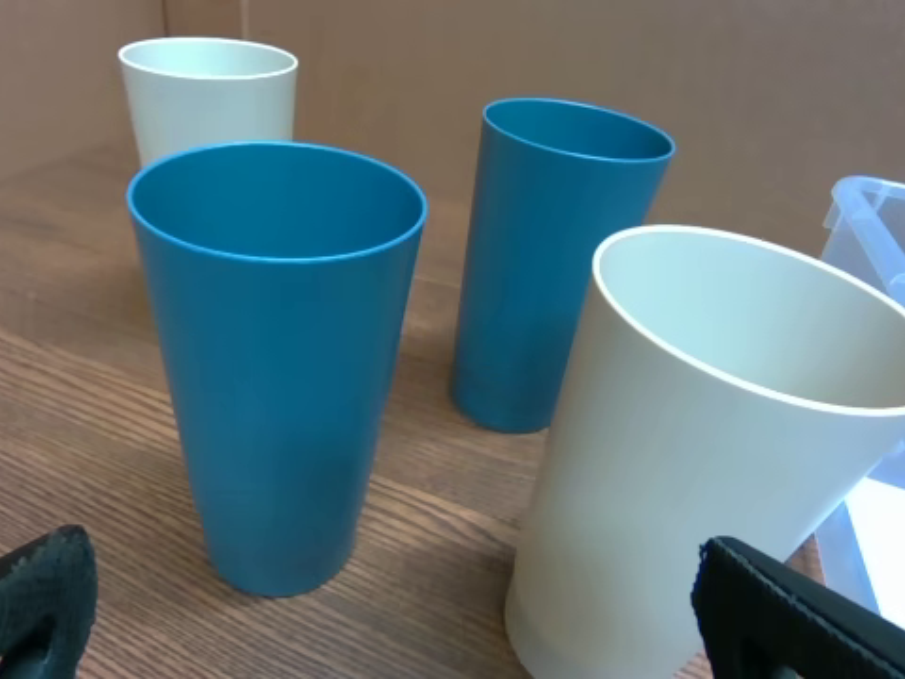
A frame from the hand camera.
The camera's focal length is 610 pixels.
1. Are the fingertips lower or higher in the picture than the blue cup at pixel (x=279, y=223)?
lower
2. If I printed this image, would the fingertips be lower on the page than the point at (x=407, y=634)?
no
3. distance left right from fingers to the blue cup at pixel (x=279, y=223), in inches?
left by 1.8in
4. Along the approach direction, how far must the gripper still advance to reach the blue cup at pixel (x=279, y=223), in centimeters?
16.1cm
